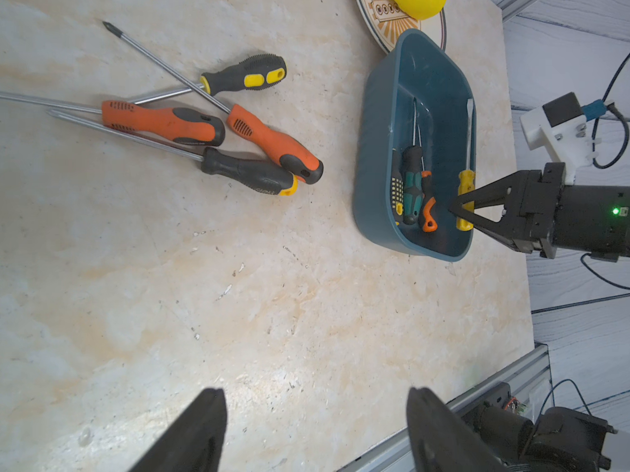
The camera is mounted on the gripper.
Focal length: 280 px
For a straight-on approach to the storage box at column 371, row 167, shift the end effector 7.0 cm to the right and 1.1 cm up.
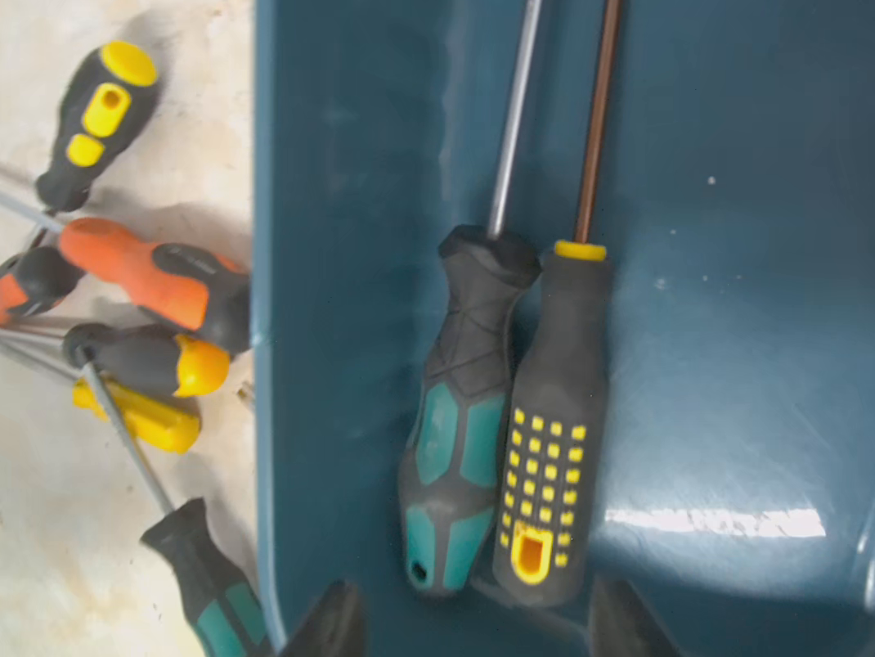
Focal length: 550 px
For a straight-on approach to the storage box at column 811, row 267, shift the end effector 7.9 cm to the right and 3.0 cm up.
